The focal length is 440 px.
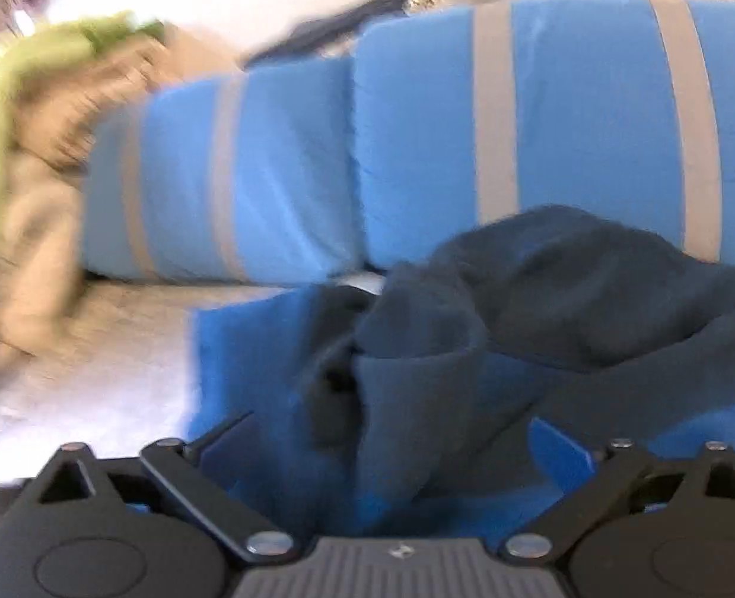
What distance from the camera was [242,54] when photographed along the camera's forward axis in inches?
36.26

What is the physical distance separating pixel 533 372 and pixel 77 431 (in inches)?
20.98

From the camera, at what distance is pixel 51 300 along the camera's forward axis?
67.2 centimetres

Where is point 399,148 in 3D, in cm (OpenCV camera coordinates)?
(3.7, -17.9, 50.2)

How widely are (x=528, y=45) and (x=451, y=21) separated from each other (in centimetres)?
10.7

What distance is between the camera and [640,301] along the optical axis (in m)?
0.283

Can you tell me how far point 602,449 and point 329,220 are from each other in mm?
511

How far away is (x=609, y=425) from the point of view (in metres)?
0.238

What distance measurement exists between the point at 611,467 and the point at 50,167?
1013 millimetres

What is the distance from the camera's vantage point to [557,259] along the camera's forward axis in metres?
0.335

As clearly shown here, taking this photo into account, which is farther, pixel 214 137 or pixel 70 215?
pixel 70 215

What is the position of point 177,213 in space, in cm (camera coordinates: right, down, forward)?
(-30.6, -13.7, 65.2)

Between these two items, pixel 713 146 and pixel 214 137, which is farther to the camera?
pixel 214 137

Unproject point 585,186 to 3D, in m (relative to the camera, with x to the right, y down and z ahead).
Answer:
(0.221, -0.117, 0.400)

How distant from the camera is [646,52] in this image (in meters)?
0.335

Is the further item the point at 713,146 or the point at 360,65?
the point at 360,65

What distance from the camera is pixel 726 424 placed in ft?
0.625

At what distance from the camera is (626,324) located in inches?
10.91

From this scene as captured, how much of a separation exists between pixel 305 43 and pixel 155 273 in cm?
47.1

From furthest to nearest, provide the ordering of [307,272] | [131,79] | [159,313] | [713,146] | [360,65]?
[131,79], [159,313], [307,272], [360,65], [713,146]

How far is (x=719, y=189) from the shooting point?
327 mm

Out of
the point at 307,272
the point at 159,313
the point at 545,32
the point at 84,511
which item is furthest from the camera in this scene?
the point at 159,313

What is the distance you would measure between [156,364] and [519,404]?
1.580 ft
